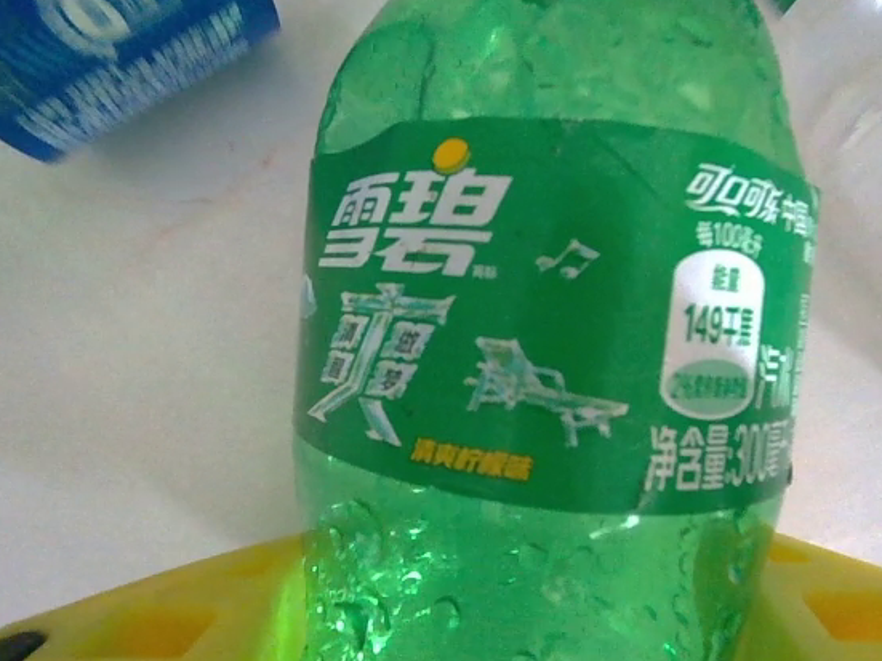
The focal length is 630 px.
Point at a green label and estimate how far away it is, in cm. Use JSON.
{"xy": [556, 311], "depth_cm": 5.6}
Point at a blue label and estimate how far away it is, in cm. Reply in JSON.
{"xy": [101, 31], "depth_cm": 7.6}
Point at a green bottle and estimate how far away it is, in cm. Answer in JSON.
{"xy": [564, 208], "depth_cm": 5.6}
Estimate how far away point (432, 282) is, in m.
0.057
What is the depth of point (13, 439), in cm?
11.3
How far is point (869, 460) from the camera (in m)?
0.128
